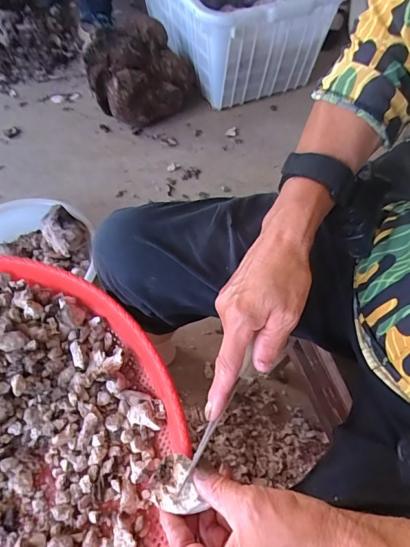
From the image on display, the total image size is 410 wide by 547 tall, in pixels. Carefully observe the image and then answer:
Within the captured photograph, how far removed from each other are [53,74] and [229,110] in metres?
0.599

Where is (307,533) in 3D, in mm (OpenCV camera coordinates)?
(62, 157, 226)

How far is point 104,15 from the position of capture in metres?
1.204

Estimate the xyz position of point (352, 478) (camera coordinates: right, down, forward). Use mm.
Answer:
(124, 172, 313)

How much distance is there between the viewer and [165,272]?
35.3cm

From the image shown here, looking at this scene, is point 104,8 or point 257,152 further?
point 104,8

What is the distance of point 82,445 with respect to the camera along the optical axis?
0.380m

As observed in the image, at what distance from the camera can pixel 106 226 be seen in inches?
14.60

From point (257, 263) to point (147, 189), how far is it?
2.357ft

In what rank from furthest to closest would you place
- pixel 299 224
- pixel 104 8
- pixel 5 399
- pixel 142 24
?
pixel 104 8 > pixel 142 24 > pixel 5 399 > pixel 299 224

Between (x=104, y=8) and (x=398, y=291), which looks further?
(x=104, y=8)

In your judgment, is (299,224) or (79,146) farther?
(79,146)

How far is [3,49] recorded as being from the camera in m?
1.203

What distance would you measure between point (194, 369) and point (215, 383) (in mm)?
442

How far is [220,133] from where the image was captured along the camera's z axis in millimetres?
1041

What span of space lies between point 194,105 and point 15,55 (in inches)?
25.12

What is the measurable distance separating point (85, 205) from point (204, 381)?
1.713 feet

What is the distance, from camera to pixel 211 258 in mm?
353

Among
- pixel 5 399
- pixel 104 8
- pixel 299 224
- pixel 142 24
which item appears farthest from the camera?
pixel 104 8

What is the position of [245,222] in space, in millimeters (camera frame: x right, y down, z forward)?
(39, -49, 363)

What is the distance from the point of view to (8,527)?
1.131 feet

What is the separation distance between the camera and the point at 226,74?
39.09 inches
